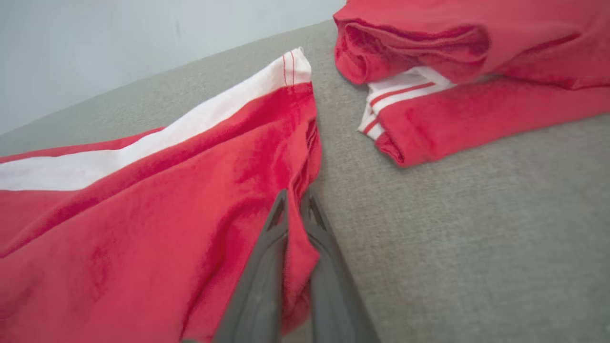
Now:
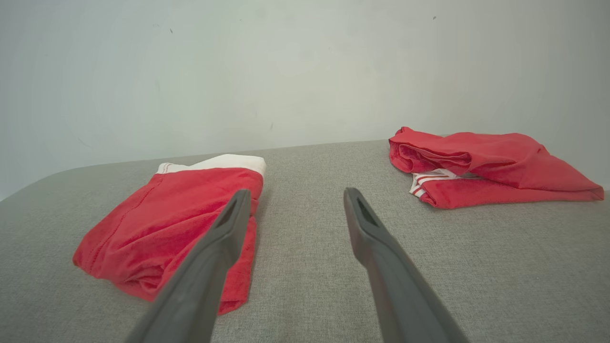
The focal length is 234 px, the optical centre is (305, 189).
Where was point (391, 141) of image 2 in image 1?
[336, 19]
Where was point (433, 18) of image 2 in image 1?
out of view
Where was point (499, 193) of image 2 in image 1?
[535, 109]
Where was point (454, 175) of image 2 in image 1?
[446, 80]
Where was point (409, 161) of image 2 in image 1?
[361, 59]
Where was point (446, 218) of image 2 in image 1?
[424, 185]
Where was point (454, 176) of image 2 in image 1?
[447, 83]
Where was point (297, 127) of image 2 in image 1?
[211, 23]
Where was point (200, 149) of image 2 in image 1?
[99, 88]
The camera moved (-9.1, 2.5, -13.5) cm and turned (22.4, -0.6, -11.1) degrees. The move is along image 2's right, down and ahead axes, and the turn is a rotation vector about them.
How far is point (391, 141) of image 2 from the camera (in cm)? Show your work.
Same point in image 1: (336, 19)
Lens distortion: small
Corrected for the turn = (336, 19) rotated by (-22.4, 0.6, 11.1) degrees = (352, 139)
Disparity in x = 352 − 391 = -39 px
Pixels from centre = 352 − 305 = 47 px
Depth = (focal length × move right − pixels from centre × move ahead) / disparity = (234 × (-9.1) − 47 × (-13.5)) / (-39) = (-2129.4 − (-634.5)) / (-39) = -1494.9 / (-39) = 38.3 cm
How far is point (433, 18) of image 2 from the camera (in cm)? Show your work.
Same point in image 1: out of view, so can't triangulate
Depth by eye ≈ 47.2 cm
